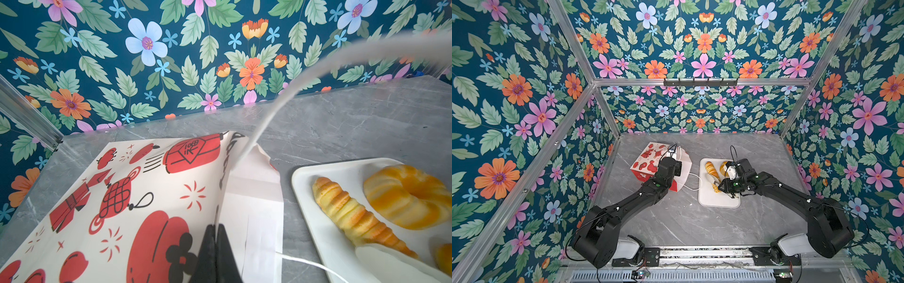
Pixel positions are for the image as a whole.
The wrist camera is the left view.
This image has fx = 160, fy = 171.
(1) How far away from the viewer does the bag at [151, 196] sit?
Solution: Its depth is about 14.8 centimetres.
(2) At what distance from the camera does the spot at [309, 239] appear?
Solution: Around 24.3 centimetres.
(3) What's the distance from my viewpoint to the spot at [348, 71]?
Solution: Estimated at 48.0 centimetres.
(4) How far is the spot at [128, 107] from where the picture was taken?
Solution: It's roughly 45.1 centimetres from the lens.
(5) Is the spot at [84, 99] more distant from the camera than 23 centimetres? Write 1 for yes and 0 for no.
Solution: 1
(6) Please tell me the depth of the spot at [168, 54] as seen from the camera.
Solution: It's roughly 37.9 centimetres from the lens.
